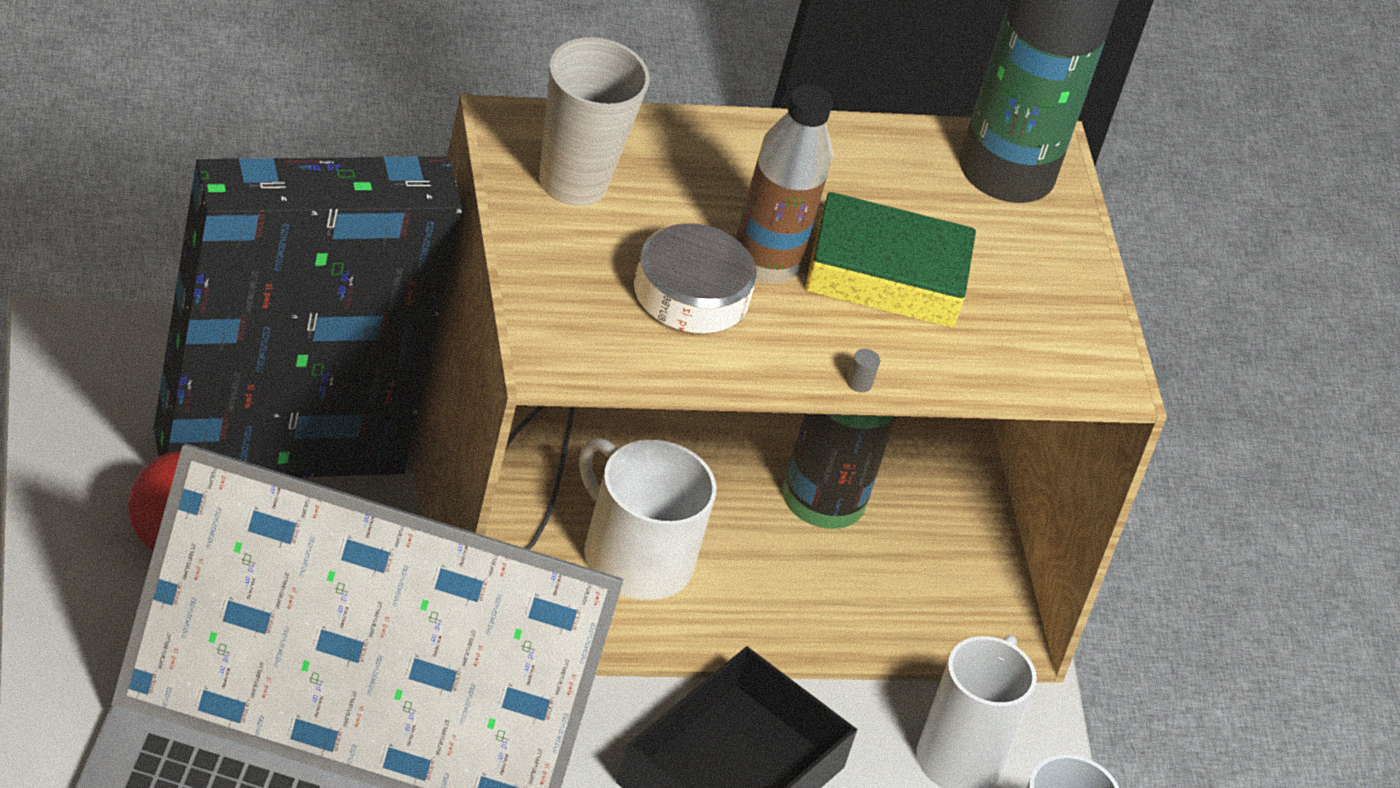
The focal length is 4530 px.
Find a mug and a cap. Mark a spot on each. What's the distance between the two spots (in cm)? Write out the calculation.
Mug: at (647, 514), depth ≈ 351.3 cm
Cap: at (863, 370), depth ≈ 322.2 cm
Offset across the image ≈ 19.2 cm
Depth offset = 351.3 - 322.2 = 29.1 cm
Straight-line distance = sqrt(offset across the image^2 + depth offset^2) = sqrt(19.2^2 + 29.1^2) = 34.9 cm
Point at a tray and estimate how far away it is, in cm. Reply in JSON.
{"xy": [741, 735], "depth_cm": 339.0}
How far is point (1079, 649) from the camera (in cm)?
444.2
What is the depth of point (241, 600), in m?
3.255
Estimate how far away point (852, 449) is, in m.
3.484
